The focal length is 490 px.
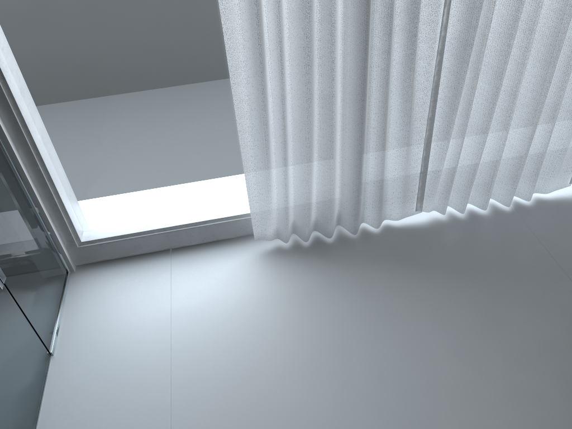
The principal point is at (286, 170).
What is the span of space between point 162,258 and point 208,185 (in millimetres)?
322

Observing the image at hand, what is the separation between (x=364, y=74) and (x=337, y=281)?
700 mm

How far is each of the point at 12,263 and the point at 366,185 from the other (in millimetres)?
1119

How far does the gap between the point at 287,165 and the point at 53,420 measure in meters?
0.98

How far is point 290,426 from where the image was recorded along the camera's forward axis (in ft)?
4.25

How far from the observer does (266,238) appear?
177cm

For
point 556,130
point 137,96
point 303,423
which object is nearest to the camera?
point 303,423

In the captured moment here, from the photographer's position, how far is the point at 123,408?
4.48 feet

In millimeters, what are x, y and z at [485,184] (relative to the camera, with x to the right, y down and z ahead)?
(727, 51, 1796)

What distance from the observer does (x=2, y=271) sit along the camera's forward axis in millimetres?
1285

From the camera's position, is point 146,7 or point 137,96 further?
point 137,96

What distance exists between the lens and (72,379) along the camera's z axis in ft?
4.73

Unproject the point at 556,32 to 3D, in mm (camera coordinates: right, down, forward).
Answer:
(790, -403, 1443)

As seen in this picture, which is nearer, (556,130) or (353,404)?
(353,404)

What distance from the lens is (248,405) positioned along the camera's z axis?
1346 mm

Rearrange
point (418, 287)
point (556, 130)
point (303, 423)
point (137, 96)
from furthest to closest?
1. point (556, 130)
2. point (418, 287)
3. point (137, 96)
4. point (303, 423)

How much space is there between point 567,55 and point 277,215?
1054 mm

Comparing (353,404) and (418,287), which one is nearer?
(353,404)

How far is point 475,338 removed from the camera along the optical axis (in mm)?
1460

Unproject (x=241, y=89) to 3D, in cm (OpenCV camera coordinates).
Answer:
(-13, -23, 141)

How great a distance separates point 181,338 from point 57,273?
493mm

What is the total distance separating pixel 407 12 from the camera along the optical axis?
1330mm

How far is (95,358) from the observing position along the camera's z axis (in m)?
1.49
